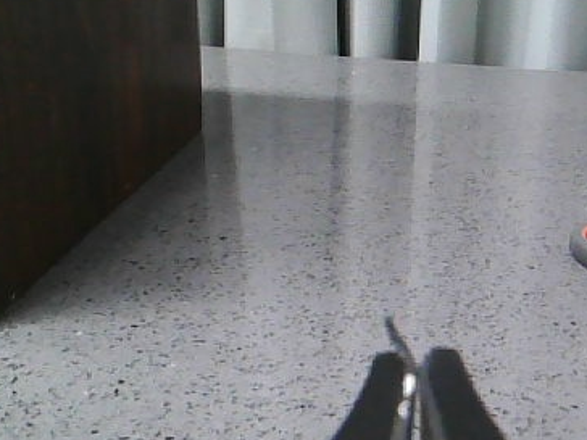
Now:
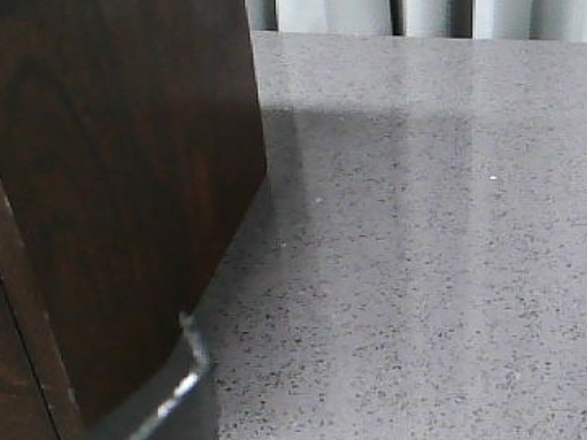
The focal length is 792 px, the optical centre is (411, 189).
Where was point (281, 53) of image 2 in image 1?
[226, 60]
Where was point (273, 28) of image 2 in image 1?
[220, 44]
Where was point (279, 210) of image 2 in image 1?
[213, 153]
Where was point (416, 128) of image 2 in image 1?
[359, 110]
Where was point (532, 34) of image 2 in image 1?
[476, 61]
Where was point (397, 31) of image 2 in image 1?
[343, 53]
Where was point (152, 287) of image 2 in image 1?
[68, 146]
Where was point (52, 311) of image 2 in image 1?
out of view
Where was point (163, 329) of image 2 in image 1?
[75, 203]
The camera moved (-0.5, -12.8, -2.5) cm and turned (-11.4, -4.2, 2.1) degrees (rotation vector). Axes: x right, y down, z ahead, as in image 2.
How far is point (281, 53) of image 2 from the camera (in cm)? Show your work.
Same point in image 1: (226, 60)
Lens distortion: small
With the camera's turn undone = (226, 60) rotated by (11.4, 4.2, -2.1) degrees = (271, -100)
Shift in y = -100 - 53 = -153 px
Pixels from centre = -100 - 189 = -289 px
Depth = (focal length * move down - pixels from centre * move ahead) / shift = (792 * (-12.8) - (-289) * (-2.5)) / (-153) = (-10137.6 - 722.5) / (-153) = -10860.1 / (-153) = 71.0 cm
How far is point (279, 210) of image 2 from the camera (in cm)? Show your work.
Same point in image 1: (213, 153)
Lens distortion: small
With the camera's turn undone = (213, 153) rotated by (11.4, 4.2, -2.1) degrees = (265, 0)
Shift in y = 0 - 210 = -210 px
Pixels from centre = 0 - 189 = -189 px
Depth = (focal length * move down - pixels from centre * move ahead) / shift = (792 * (-12.8) - (-189) * (-2.5)) / (-210) = (-10137.6 - 472.5) / (-210) = -10610.1 / (-210) = 50.5 cm
